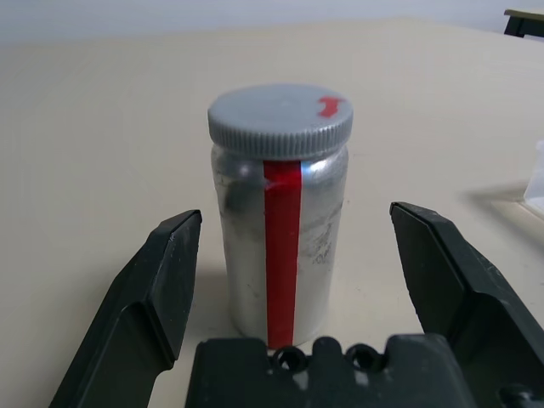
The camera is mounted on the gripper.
The z-distance from the camera to the bottle located at <280, 229> is 0.112 metres.
For the point at <329, 354> versus the point at <444, 249>, closer to the camera is the point at <329, 354>.
The point at <172, 294> sits 0.092 metres from the camera.
From the lens, the point at <252, 314> is about 0.144 metres away.
The estimated distance from the bottle located at <280, 229> to the point at <172, 294> is 0.040 metres.
In camera coordinates, the point at <138, 345> has a depth of 0.080 metres.
